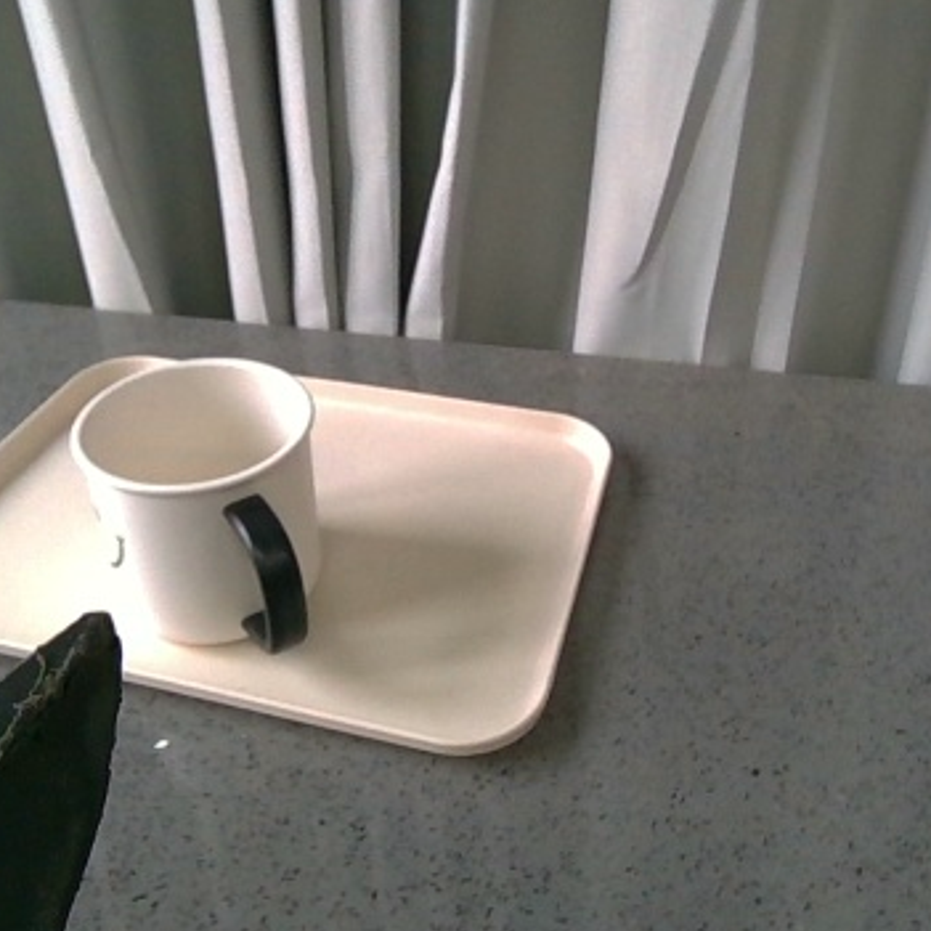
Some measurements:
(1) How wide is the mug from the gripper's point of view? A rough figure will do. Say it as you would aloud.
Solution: eighty-four millimetres
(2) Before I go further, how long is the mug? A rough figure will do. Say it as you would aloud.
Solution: one hundred nineteen millimetres
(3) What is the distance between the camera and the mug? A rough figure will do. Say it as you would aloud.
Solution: four hundred sixty-seven millimetres
